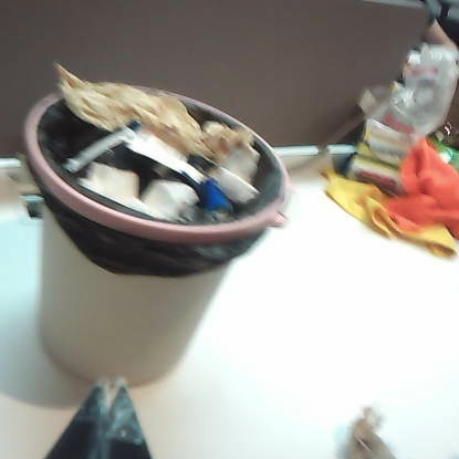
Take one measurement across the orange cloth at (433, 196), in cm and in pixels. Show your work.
Physical size ≈ 14.9 cm
Edges: (402, 228), (457, 173)
Size in the image = √((457 − 402)² + (228 − 173)²) = 78 px
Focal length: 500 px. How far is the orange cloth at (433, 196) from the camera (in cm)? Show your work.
Distance from the camera = focal length × physical size / size in the image = 500 × 14.9 / 78 = 95.5 cm
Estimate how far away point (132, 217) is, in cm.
38.3
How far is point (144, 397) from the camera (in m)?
0.56
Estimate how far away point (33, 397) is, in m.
0.53
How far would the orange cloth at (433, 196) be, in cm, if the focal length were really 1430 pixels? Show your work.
Distance from the camera = focal length × physical size / size in the image = 1430 × 14.9 / 78 = 273.2 cm
